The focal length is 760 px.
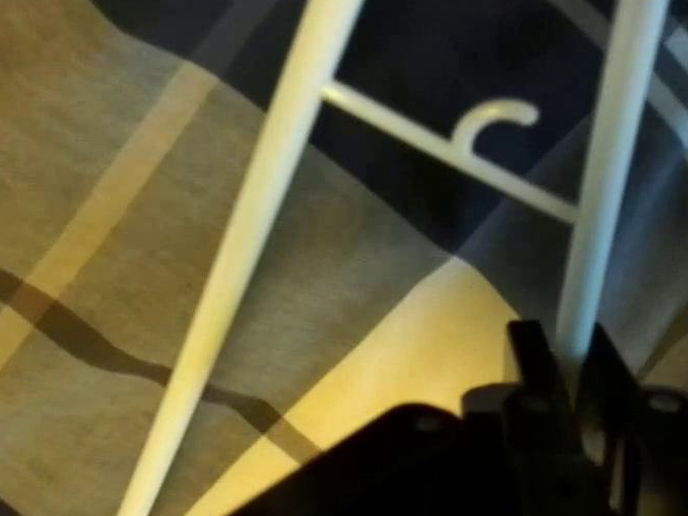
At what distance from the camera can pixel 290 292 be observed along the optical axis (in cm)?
20.7

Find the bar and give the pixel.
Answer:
(619, 126)

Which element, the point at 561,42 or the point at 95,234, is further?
the point at 95,234

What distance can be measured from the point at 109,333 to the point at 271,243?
0.174 ft

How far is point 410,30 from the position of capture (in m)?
0.176

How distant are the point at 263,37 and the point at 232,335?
3.20 inches

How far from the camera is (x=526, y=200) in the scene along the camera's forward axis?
193mm

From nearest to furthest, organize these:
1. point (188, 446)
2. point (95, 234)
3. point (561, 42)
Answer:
1. point (561, 42)
2. point (95, 234)
3. point (188, 446)

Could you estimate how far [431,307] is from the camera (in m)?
0.208

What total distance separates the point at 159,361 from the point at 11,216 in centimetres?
5.4

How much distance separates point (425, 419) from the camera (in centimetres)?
11.8

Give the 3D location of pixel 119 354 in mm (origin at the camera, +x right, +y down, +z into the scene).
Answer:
(-62, 27, 216)

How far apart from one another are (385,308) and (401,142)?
47 millimetres

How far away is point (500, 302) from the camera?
0.207 meters

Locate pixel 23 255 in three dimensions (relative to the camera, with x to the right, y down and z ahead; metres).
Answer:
(-0.082, 0.000, 0.203)

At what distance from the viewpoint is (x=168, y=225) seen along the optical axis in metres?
0.199

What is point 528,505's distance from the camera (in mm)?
91

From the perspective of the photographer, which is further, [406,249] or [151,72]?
[406,249]
